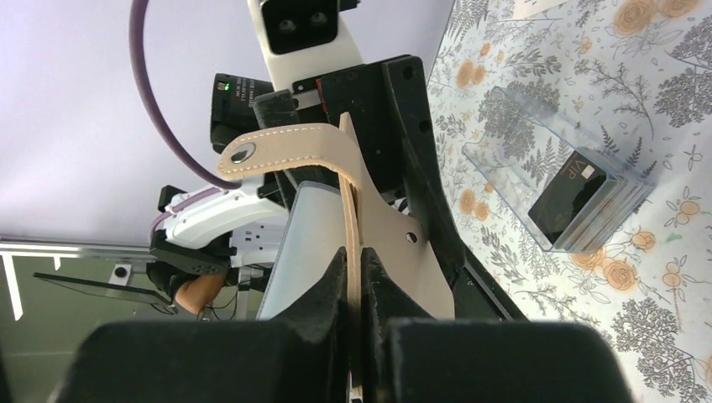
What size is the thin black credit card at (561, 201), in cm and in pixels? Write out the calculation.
Real size ~ 8.2 cm
Edges: (540, 229), (593, 162)
Apparent size = sqrt((593 - 540)**2 + (229 - 162)**2) = 85 px
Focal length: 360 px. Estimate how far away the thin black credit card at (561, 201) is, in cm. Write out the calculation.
Depth = focal length * real size / apparent size = 360 * 8.2 / 85 = 34.7 cm
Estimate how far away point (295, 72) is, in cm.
21.1
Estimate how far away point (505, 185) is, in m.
0.49
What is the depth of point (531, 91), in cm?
46.9
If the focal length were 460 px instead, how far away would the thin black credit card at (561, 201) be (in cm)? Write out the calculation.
Depth = focal length * real size / apparent size = 460 * 8.2 / 85 = 44.4 cm
